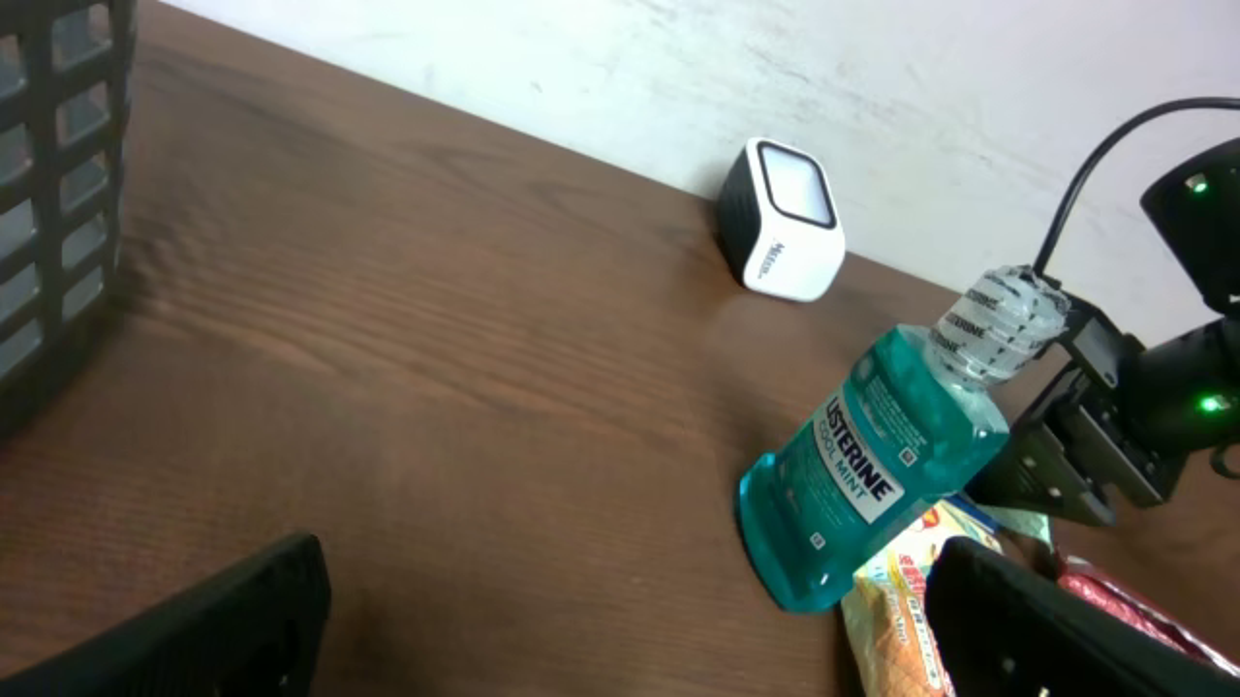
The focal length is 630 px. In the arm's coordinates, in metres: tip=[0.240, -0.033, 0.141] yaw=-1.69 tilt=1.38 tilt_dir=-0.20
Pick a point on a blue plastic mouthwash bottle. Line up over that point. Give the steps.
Blue plastic mouthwash bottle: at (905, 428)
Going straight down, the gripper lands: below the picture
Error right in the picture ≈ 0.136 m
Error up in the picture ≈ 0.118 m
Picture right, in the arm's axes = (cos(yaw), sin(yaw)) = (cos(-1.69), sin(-1.69)) = (-0.119, -0.993)
Picture up, in the arm's axes = (-sin(yaw), cos(yaw)) = (0.993, -0.119)
Move = error right · picture right + error up · picture up = 0.136 · (-0.119, -0.993) + 0.118 · (0.993, -0.119) = (0.101, -0.149) m
New position = tip + move = (0.240, -0.033) + (0.101, -0.149) = (0.341, -0.182) m
Distance to move = √(0.101² + (-0.149)²) = 0.180 m
Lined up before moving (within 0.02 m)? 0.180 ≥ 0.02, so no
